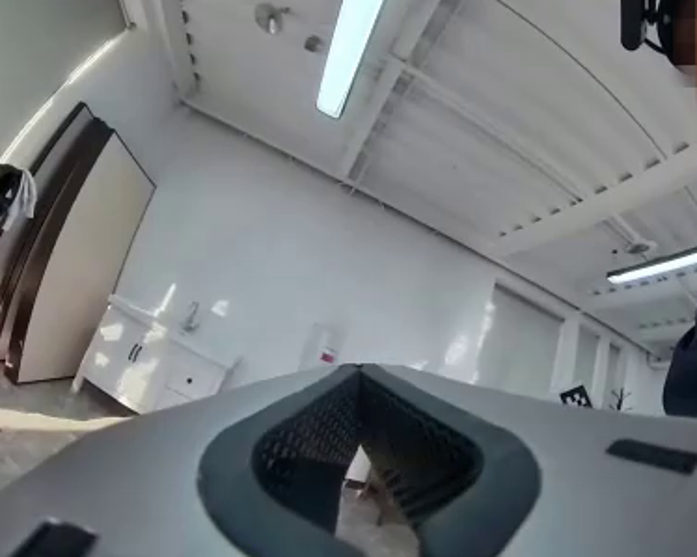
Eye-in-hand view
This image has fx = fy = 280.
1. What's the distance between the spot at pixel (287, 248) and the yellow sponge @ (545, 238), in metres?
I'd need a view that shows the yellow sponge, and this one doesn't.
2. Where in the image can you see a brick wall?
I can't tell, because I don't see any brick wall.
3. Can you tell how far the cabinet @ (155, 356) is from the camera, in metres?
about 1.9 m
